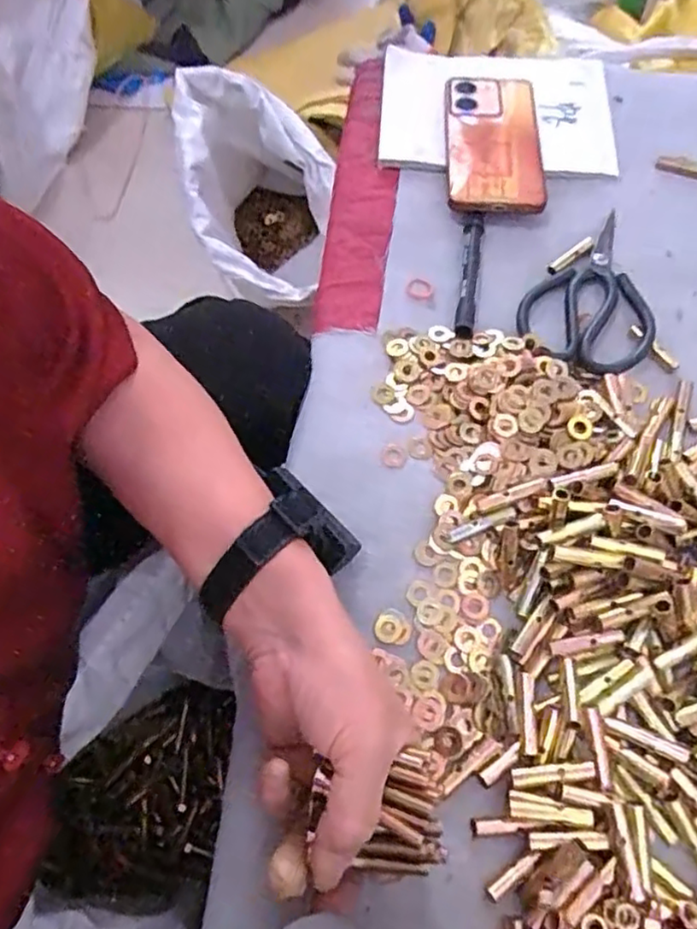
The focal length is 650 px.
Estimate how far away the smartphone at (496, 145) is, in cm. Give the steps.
Opposite edges: (493, 78), (493, 213)
Actual size across the line of sight: about 11.1 cm
Size in the image = 213 - 78 = 135 px
Distance = focal length * actual size / size in the image = 650 * 11.1 / 135 = 53.4 cm
